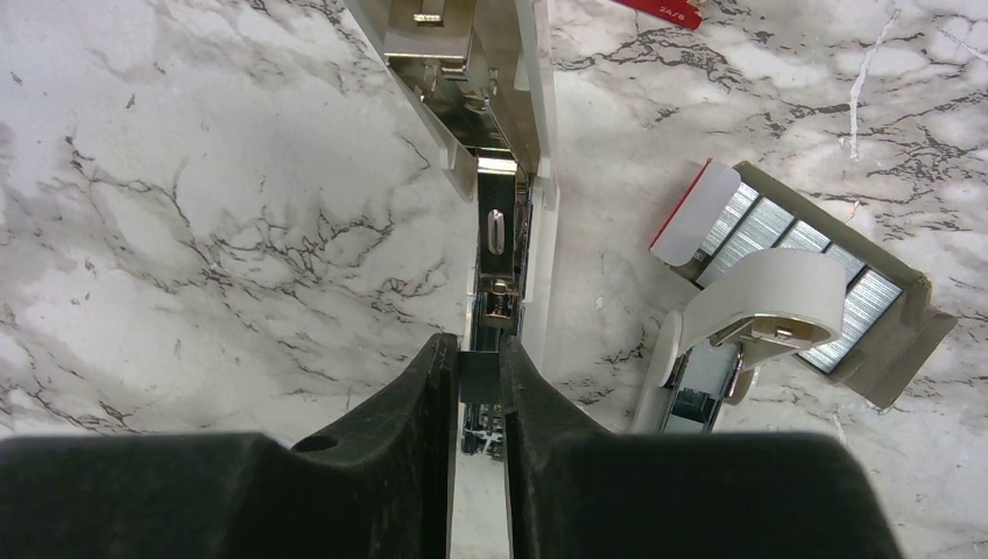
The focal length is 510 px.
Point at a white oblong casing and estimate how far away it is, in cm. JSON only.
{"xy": [680, 235], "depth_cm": 15.5}
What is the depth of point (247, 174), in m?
0.198
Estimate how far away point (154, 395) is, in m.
0.227
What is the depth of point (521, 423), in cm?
8.2
